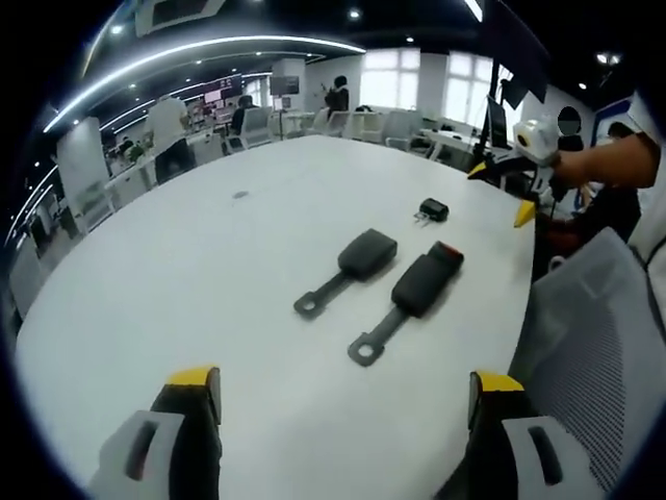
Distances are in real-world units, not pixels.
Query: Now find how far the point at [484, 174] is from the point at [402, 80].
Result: Best guess: 4317 mm.
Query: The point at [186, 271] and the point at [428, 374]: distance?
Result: They're about 332 mm apart.
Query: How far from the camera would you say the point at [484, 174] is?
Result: The point at [484, 174] sits about 315 mm away.
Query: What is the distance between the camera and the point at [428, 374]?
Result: It's 183 mm away.
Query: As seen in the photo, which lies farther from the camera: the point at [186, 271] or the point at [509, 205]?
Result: The farther one is the point at [509, 205].
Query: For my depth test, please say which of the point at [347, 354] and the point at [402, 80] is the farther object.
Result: The point at [402, 80].
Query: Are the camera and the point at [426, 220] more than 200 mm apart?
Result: Yep.
